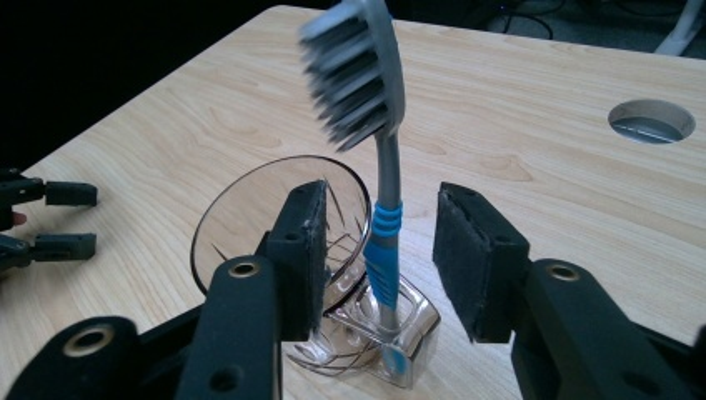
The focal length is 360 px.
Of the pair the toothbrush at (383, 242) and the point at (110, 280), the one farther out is the point at (110, 280).
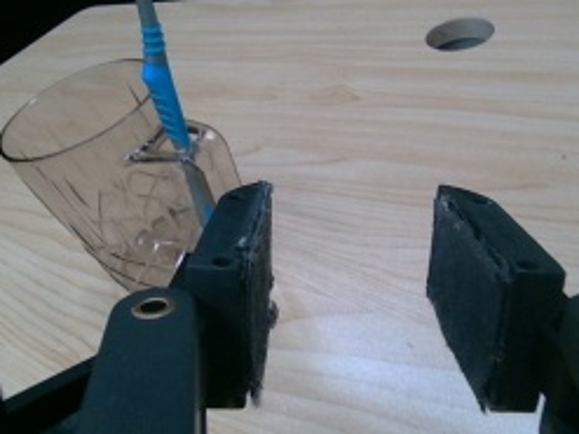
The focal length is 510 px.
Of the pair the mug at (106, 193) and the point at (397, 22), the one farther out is the point at (397, 22).
